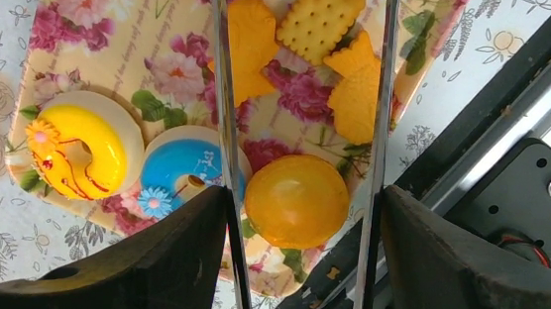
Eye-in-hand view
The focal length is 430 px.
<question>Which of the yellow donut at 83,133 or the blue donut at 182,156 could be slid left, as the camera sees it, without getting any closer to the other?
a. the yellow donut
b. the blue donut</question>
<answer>a.</answer>
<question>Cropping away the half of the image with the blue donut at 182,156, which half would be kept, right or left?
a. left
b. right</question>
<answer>b.</answer>
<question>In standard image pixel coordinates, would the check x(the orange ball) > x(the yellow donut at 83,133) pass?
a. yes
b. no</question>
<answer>a.</answer>
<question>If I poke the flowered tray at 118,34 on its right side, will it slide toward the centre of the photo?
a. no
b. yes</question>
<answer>a.</answer>
